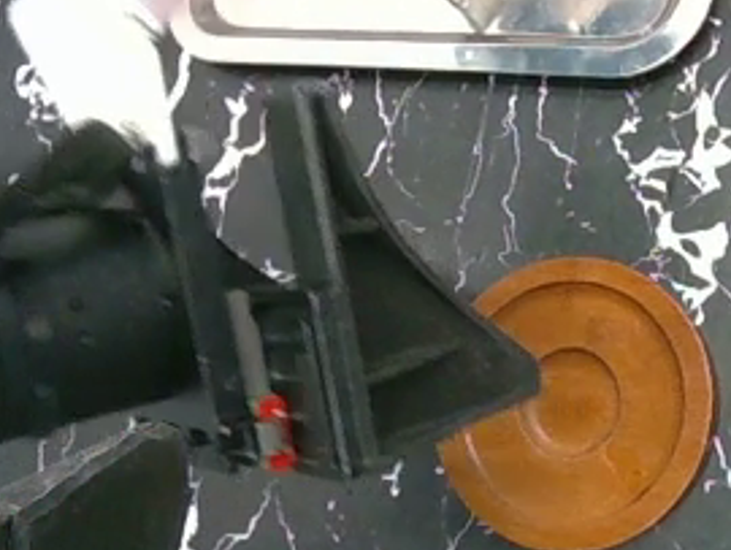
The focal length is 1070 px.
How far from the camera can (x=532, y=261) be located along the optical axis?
0.41 meters

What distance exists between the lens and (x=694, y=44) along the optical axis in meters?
0.40

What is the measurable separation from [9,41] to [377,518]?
0.32m

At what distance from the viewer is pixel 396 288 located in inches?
11.79

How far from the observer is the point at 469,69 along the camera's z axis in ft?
1.43

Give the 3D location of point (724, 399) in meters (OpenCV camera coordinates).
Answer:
(0.128, 0.044, 0.366)

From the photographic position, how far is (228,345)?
0.955 ft

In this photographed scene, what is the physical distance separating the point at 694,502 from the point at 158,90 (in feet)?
0.74

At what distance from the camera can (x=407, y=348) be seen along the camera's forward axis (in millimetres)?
301

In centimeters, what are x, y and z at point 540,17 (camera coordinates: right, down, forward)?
(7.1, -10.5, 43.4)

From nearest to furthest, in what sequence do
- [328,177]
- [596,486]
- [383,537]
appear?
1. [328,177]
2. [596,486]
3. [383,537]

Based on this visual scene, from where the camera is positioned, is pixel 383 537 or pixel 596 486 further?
pixel 383 537

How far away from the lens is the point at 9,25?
589 mm

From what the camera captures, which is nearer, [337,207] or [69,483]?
[69,483]

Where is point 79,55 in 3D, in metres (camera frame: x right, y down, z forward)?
(-0.072, -0.056, 0.295)

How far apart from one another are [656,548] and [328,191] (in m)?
0.19

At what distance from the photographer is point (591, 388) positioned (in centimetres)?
38.6

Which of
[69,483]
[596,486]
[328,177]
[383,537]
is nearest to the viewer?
[69,483]

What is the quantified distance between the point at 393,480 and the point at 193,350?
0.15m

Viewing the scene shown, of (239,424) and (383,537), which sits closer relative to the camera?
(239,424)

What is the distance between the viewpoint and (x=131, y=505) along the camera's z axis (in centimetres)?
13.2

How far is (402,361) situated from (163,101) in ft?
0.30

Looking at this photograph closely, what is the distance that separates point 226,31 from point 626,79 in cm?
19.4
